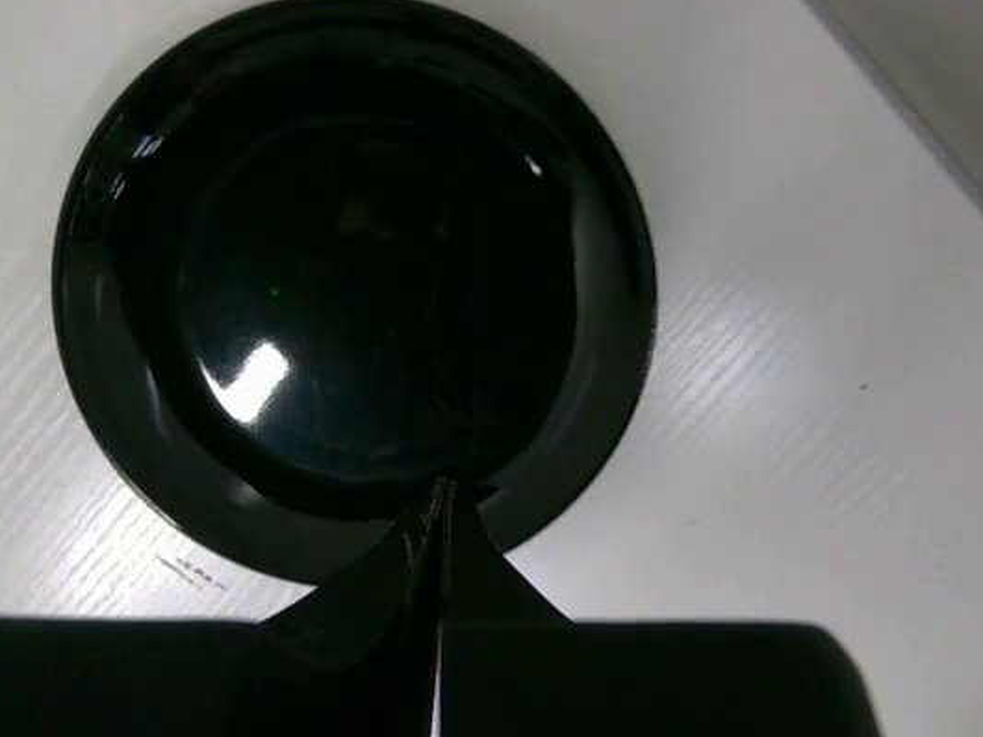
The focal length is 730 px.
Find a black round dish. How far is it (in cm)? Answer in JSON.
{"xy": [357, 271], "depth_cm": 18.8}
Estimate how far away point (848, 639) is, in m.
0.250
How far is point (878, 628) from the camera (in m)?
0.250
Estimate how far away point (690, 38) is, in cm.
19.0
